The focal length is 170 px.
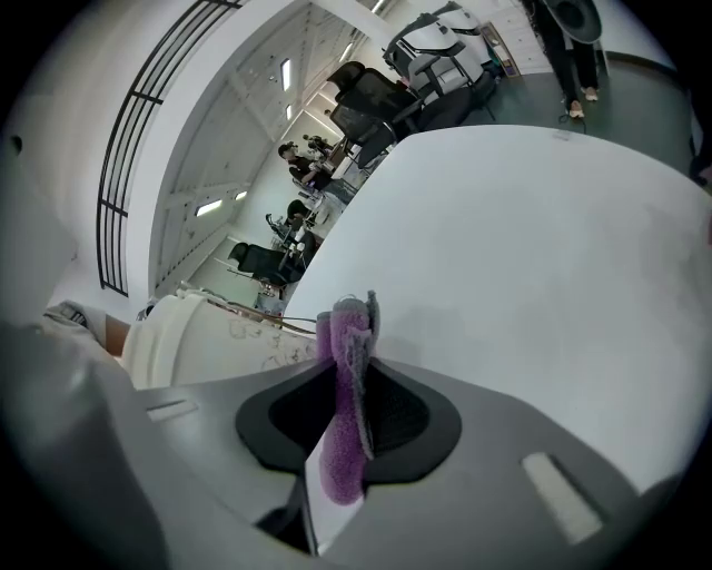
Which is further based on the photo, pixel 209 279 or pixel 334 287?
pixel 209 279

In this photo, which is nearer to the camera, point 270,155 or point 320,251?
point 320,251

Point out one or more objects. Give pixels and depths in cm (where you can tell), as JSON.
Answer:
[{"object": "folded cloth", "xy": [347, 390], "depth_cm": 9.2}, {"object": "cup", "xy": [205, 341]}]

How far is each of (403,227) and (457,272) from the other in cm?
10.7

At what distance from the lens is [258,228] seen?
4.855 m

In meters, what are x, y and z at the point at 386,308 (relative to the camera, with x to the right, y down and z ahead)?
(0.038, 0.036, 0.194)

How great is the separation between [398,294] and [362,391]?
0.118 m

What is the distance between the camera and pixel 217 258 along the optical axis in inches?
154.25

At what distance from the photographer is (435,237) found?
0.174m

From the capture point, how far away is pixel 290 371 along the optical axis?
0.084 m

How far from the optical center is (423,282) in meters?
0.168

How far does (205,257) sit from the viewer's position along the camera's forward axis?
3.631 m

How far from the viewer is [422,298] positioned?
16.1 centimetres

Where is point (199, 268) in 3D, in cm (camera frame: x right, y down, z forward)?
(-398.2, -24.1, 342.8)

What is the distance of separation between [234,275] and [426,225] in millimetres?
5085

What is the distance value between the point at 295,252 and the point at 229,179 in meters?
4.100

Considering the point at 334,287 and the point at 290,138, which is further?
the point at 290,138

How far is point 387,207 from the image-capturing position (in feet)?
0.883
